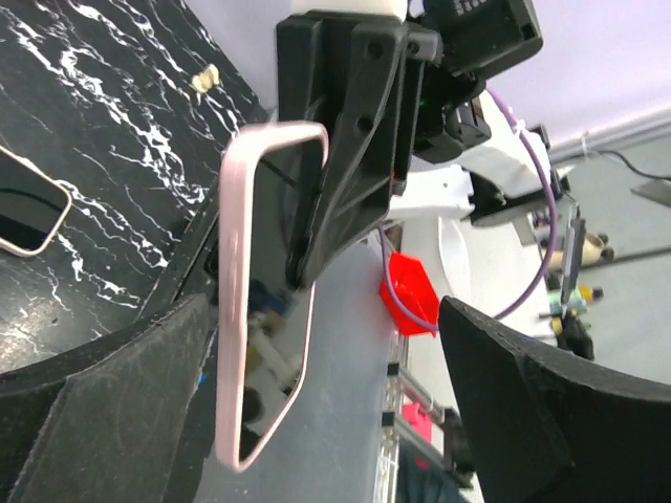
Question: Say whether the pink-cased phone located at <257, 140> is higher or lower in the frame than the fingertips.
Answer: higher

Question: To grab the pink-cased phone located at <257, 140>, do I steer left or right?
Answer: left

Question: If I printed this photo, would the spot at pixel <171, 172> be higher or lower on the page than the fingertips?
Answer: higher

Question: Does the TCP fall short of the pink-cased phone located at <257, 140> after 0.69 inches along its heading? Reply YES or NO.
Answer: YES

